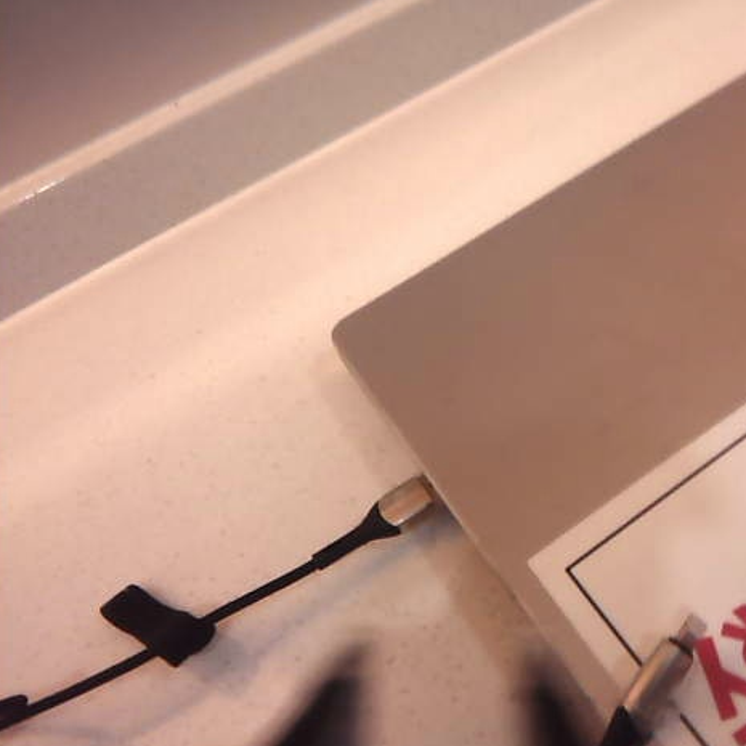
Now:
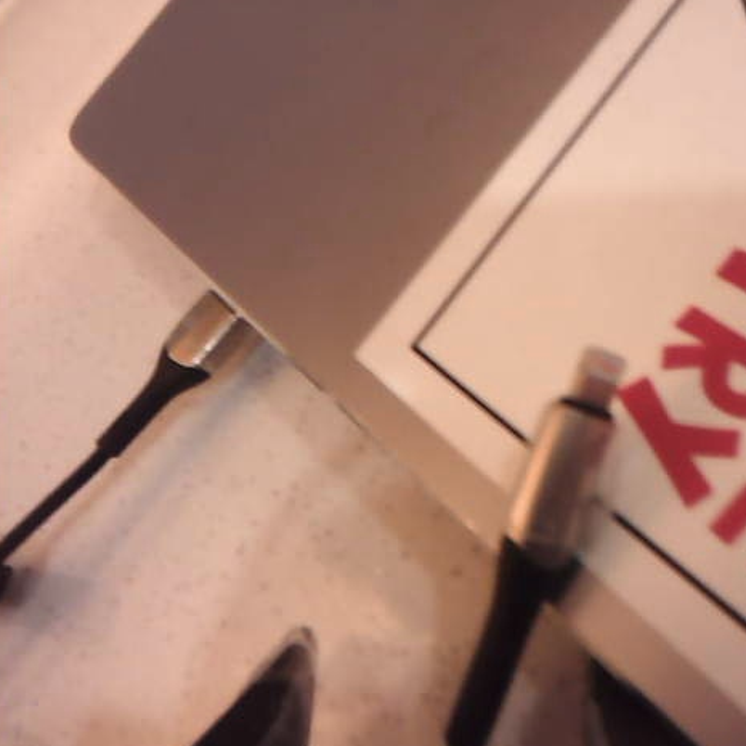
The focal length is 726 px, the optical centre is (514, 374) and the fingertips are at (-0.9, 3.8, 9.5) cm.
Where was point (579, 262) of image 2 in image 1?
[682, 554]
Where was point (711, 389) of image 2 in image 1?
out of view
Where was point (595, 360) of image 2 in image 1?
[692, 622]
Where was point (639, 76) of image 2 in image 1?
[736, 455]
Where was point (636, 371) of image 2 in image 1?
[708, 632]
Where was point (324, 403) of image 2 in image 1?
[471, 575]
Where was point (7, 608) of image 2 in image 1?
[188, 653]
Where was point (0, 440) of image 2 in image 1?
[206, 525]
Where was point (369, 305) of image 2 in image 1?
[541, 532]
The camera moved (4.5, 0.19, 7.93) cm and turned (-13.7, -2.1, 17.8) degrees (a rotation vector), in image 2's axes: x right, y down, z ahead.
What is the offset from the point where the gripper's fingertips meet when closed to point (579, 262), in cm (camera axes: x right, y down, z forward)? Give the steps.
Match in image 1: (682, 554)
Lens distortion: small
Without the rotation = (682, 554) rotated by (13.7, 2.1, -17.8) degrees = (726, 318)
Parallax in x = 726 − 579 = 147 px
Pixels from centre = 726 − 514 = 212 px
Depth = (focal length × move right − pixels from centre × move ahead) / parallax = (726 × 4.5 − 212 × 7.93) / 147 = (3267 − 1681.16) / 147 = 1585.84 / 147 = 10.8 cm
Right of the camera = (x − centre x) × depth / focal length = (579 − 514) × 10.8 / 726 = 1.0 cm
Down from the camera = (y − centre y) × depth / focal length = (262 − 374) × 10.8 / 726 = -1.7 cm
Offset = (right, down, depth) − fingertips = (1.0, -1.7, 10.8) − (-0.9, 3.8, 9.5) = (1.9, -5.5, 1.3) cm
Is that point where the fingertips would close? no
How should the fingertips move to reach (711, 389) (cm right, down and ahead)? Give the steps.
Match in image 1: out of view, so can't triangulate
Depth ≈ 9.3 cm
Right of the camera = (x − centre x) × depth / focal length = (711 − 514) × 9.3 / 726 = 2.5 cm
Down from the camera = (y − centre y) × depth / focal length = (389 − 374) × 9.3 / 726 = 0.2 cm
Offset = (right, down, depth) − fingertips = (2.5, 0.2, 9.3) − (-0.9, 3.8, 9.5) = (3.4, -3.6, -0.2) cm
Is that point where the fingertips would close? no
